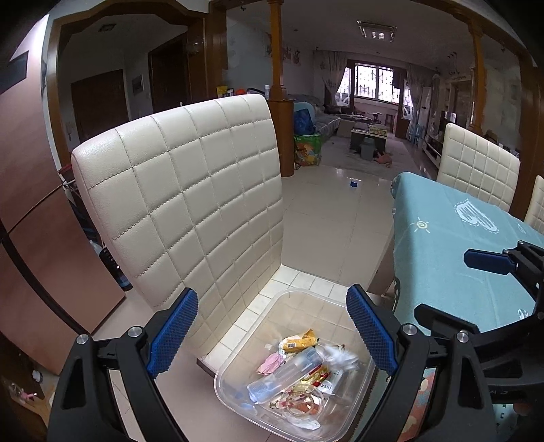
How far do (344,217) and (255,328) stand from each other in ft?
4.84

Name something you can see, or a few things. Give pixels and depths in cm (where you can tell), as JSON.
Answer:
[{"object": "yellow wrapper", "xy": [299, 342], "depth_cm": 42.6}, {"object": "clear plastic bin", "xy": [235, 360]}, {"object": "clear plastic bottle", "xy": [286, 374]}, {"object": "pink paper scrap", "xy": [270, 362], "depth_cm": 38.3}, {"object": "cream quilted chair", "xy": [184, 204], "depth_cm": 28.7}, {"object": "brown cabinet", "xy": [34, 204]}]

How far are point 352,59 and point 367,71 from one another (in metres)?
0.52

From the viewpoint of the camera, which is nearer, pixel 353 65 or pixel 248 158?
pixel 248 158

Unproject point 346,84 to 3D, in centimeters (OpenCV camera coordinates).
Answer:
(199.0, -392.6, 430.9)

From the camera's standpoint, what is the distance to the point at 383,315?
0.08 meters

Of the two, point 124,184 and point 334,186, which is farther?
point 334,186

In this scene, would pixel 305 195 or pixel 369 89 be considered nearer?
pixel 305 195

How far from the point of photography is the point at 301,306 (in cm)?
41.6

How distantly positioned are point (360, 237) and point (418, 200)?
1.11 m

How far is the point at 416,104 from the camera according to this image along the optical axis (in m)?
3.60

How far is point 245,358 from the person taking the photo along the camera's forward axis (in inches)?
13.34

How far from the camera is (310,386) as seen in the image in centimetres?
32.1

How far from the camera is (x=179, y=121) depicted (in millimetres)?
256

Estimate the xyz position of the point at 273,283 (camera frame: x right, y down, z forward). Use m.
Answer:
(0.005, 0.157, 0.616)

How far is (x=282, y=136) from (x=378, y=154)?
66.14 inches

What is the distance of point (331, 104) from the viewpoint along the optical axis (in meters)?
4.77

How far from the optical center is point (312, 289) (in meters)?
0.59
